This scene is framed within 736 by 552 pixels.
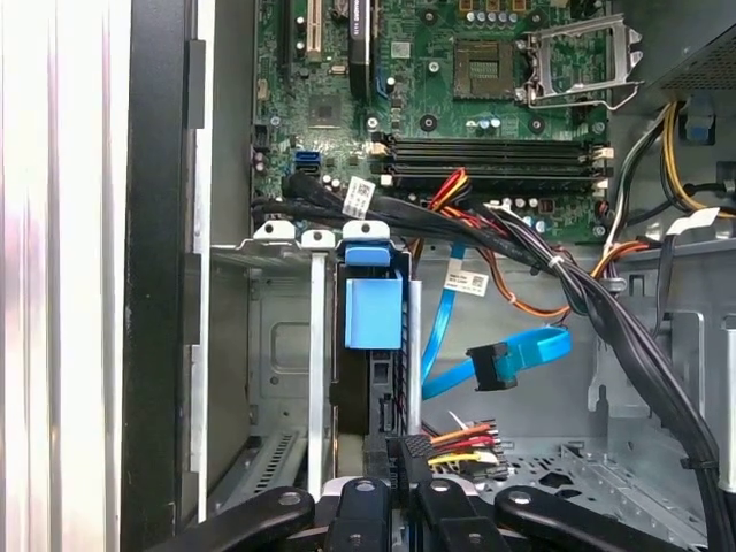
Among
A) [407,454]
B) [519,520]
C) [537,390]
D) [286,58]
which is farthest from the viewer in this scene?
[537,390]

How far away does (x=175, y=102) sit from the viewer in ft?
0.507

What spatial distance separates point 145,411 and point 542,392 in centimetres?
26.8

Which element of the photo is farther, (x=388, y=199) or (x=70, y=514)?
(x=70, y=514)

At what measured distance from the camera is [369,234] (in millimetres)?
169

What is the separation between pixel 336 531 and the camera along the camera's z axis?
0.292 feet

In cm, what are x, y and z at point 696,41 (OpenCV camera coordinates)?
(17.7, -12.8, 24.2)

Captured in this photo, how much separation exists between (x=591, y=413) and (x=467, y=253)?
0.483 ft

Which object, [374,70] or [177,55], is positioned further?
[374,70]

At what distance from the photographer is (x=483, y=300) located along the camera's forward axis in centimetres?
32.7

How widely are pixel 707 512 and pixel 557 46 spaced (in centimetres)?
28.8

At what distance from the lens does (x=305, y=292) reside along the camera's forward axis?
32.4cm

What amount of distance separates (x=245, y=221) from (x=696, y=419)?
26.0 centimetres

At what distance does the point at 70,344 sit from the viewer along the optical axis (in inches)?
12.90

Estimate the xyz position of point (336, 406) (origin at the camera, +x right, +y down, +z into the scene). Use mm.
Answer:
(-11, 48, 174)

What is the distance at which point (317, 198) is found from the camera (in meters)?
0.250

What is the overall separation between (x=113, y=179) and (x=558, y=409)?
1.188ft

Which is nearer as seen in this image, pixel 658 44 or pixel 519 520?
pixel 519 520

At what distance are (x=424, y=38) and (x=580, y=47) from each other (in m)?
0.108

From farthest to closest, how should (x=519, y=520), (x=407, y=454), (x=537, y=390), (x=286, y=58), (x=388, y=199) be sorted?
1. (x=537, y=390)
2. (x=286, y=58)
3. (x=388, y=199)
4. (x=407, y=454)
5. (x=519, y=520)

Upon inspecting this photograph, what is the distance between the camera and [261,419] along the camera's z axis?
0.321 meters

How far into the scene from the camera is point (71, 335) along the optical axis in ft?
1.075

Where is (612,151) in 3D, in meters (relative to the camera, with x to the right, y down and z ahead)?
(0.161, -0.085, 0.296)
